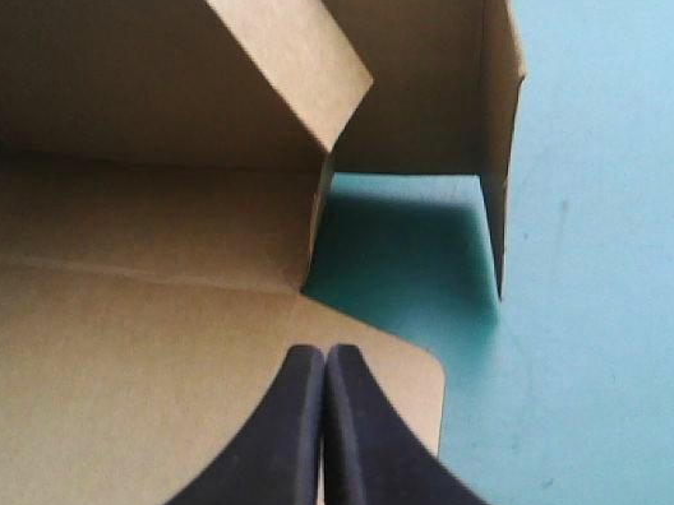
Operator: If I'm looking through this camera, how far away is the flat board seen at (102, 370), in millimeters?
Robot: 392 millimeters.
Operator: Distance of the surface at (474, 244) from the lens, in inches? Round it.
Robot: 17 inches.
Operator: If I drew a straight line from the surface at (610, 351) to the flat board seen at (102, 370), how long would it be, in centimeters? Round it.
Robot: 30 centimeters.
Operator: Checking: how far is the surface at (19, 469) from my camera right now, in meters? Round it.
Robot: 0.36 meters.
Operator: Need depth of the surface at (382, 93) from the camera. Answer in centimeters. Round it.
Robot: 39 centimeters.
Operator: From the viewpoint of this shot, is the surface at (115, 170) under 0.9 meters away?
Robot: Yes.
